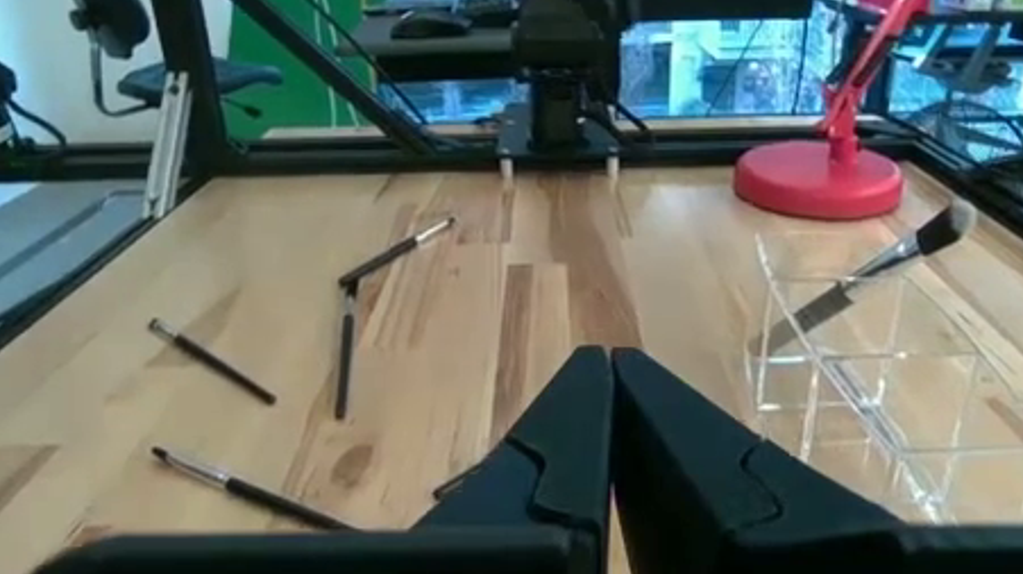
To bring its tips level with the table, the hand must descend 0.18 m.
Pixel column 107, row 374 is 0.00 m above the table.
